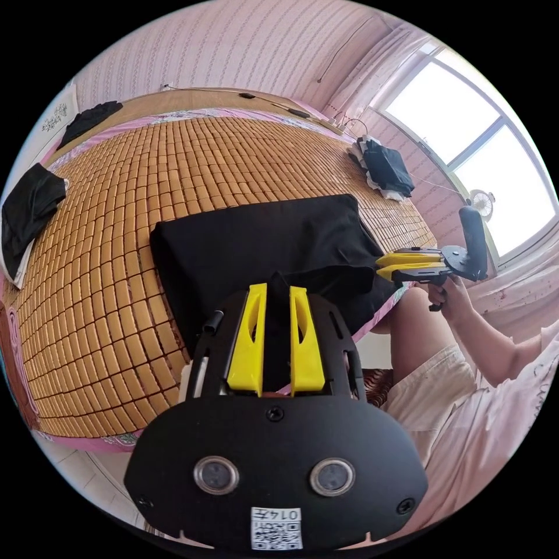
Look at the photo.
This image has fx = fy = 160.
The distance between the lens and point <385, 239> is 464 millimeters.
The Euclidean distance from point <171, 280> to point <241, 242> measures 128 millimeters.
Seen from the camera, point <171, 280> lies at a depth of 200 millimeters.
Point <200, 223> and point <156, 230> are 74 millimeters apart.
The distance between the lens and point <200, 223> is 241 millimeters.
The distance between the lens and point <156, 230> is 200 millimeters.
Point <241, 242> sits 267 millimeters from the camera.
